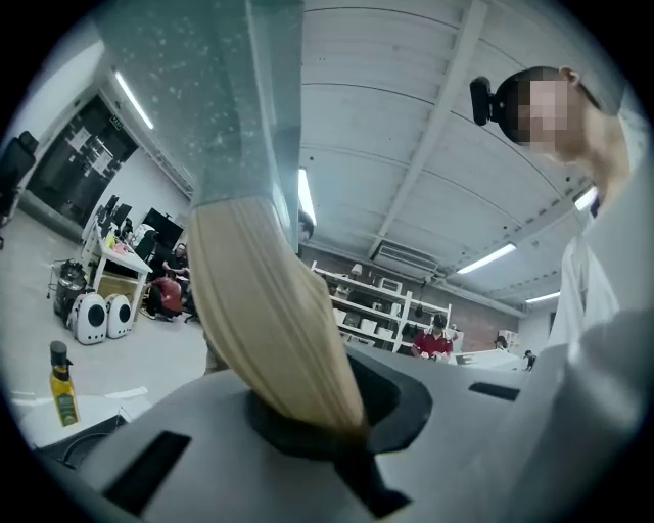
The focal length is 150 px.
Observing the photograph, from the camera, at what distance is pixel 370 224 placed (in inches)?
109.97

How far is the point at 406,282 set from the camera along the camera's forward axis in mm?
3307

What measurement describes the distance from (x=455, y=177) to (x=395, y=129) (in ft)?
2.843

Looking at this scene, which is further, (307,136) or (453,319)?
(453,319)

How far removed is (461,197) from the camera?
150.6 cm

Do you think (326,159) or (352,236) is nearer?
(326,159)

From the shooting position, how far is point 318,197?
2590 millimetres

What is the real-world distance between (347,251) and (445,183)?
8.030ft

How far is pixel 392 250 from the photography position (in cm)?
285.7

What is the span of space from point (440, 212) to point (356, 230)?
155.2 centimetres

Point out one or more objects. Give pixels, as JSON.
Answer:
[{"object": "oil bottle", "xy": [63, 384]}, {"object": "handle", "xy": [271, 317]}]

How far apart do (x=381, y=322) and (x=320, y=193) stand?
108.35 inches

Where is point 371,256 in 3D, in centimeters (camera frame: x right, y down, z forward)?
(99.4, -14.3, 350.9)

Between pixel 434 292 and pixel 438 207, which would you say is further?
pixel 434 292

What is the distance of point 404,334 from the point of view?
100.68 inches

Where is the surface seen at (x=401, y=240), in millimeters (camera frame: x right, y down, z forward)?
(1446, -451, 2902)

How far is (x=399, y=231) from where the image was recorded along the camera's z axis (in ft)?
8.764

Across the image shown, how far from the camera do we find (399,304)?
2.770 metres
